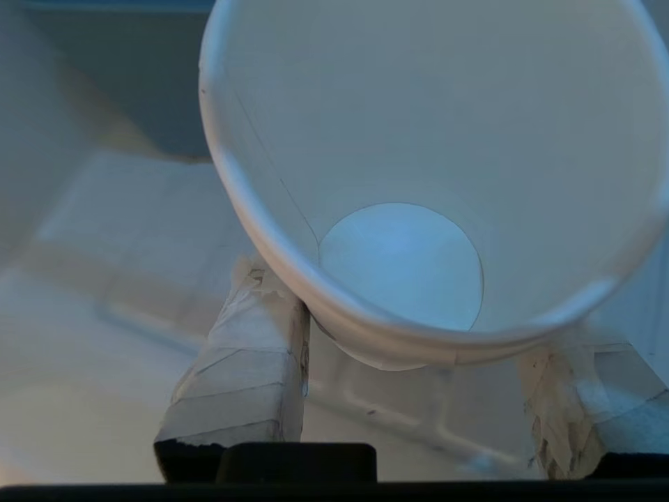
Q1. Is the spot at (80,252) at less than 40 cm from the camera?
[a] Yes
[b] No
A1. [a] Yes

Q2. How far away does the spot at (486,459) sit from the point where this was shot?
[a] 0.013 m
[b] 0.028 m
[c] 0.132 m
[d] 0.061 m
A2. [c] 0.132 m

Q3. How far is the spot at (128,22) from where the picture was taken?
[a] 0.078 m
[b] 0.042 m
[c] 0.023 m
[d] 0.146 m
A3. [d] 0.146 m

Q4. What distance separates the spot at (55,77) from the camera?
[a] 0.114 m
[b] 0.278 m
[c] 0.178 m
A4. [c] 0.178 m

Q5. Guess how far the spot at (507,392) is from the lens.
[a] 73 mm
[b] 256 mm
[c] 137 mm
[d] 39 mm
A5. [c] 137 mm

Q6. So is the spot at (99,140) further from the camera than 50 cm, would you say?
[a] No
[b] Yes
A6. [a] No

